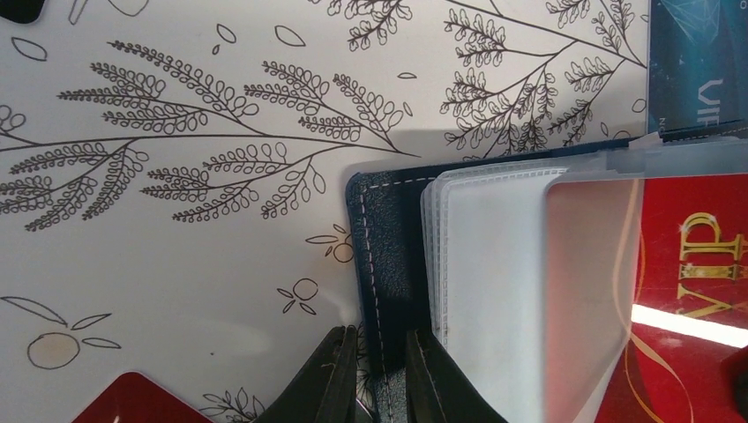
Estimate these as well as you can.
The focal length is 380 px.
Measuring sideways from the teal VIP card located at <697, 26>, which edge of the frame, left or right, could a ruler reach only in the longest distance?
Options: right | left
left
Reading the image from its right edge, does the red VIP card located at <133, 401> come later than the teal VIP card located at <697, 26>?
Options: yes | no
yes
If the image gets a direction arrow showing which way the red VIP card located at <133, 401> must move to reach the gripper, does it point left or right?
Options: right | left
right
Does a band rising from the image's bottom edge touch the red VIP card located at <133, 401> before it touches the teal VIP card located at <697, 26>?
Options: no | yes
yes
